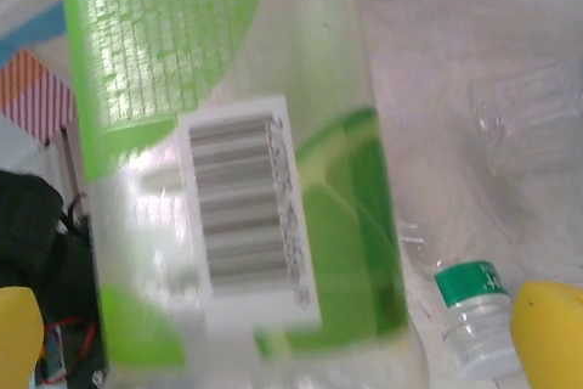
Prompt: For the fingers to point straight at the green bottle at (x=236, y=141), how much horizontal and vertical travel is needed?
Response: left: 6 mm, up: 39 mm

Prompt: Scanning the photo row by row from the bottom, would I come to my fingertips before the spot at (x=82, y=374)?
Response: no

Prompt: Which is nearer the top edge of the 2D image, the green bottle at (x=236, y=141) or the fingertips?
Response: the green bottle at (x=236, y=141)

